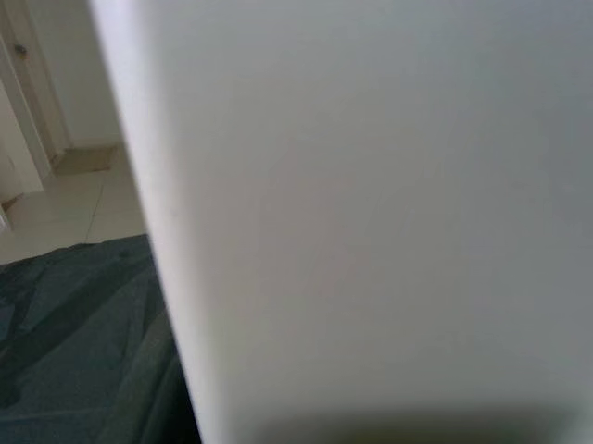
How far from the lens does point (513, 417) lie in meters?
0.06

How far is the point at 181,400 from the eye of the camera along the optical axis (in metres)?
0.07

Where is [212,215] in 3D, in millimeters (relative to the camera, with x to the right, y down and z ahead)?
(-12, 0, 51)

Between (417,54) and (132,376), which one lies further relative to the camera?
(132,376)

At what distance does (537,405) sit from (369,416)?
0.088ft

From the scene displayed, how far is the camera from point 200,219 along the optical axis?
0.169 feet

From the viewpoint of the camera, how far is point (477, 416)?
0.06m

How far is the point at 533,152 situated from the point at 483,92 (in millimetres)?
10

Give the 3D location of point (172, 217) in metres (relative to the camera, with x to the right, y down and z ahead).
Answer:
(-0.018, 0.000, 0.052)

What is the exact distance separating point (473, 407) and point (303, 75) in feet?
0.19

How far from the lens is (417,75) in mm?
43

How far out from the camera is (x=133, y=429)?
6.0cm

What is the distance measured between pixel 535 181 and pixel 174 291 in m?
0.05

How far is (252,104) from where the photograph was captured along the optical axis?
0.05 metres

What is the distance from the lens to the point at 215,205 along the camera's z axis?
1.99 inches

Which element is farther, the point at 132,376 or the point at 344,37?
the point at 132,376

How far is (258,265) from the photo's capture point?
0.05 metres

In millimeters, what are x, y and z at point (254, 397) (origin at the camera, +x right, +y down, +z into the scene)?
(-7, 29, 61)

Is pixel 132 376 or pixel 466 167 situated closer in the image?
pixel 466 167

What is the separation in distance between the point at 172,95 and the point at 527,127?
43mm
